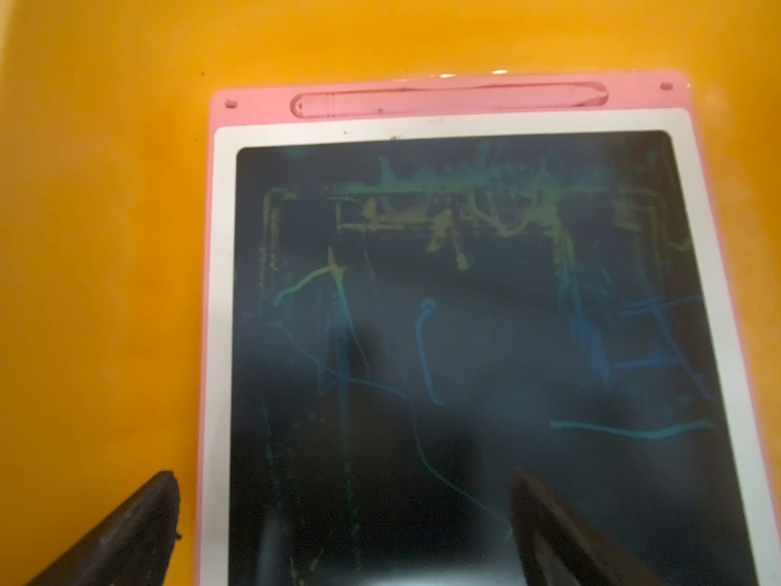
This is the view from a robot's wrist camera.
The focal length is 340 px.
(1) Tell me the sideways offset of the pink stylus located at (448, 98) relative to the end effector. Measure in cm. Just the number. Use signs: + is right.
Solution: 4.0
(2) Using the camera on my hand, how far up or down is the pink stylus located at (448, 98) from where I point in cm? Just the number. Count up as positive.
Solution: 9.3
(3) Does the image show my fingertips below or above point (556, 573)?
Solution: above
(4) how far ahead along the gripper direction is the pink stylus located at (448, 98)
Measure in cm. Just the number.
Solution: 8.9
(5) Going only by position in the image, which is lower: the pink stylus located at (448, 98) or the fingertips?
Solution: the fingertips
